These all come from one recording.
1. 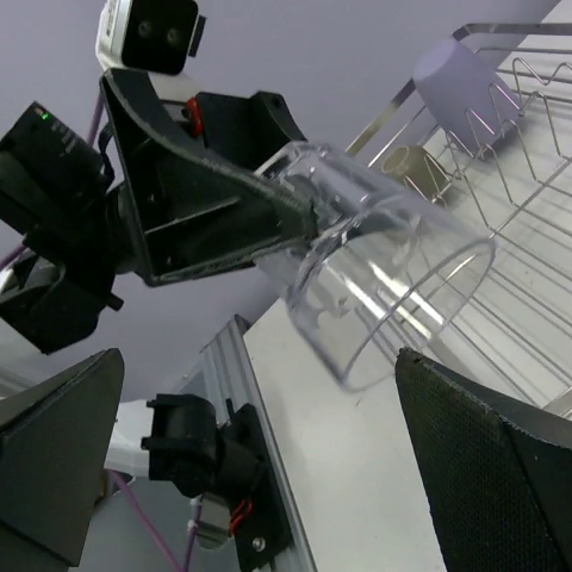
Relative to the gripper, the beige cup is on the right.
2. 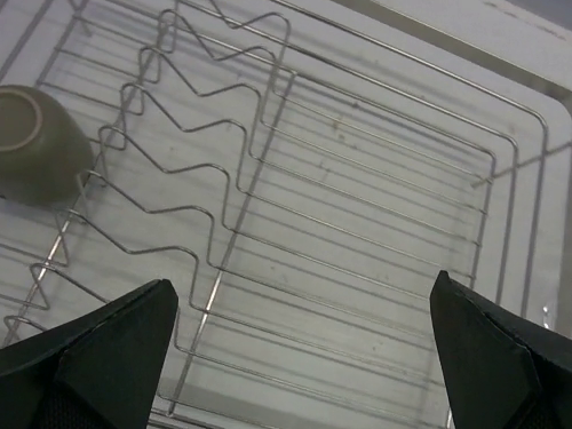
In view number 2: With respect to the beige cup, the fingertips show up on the right side of the frame.
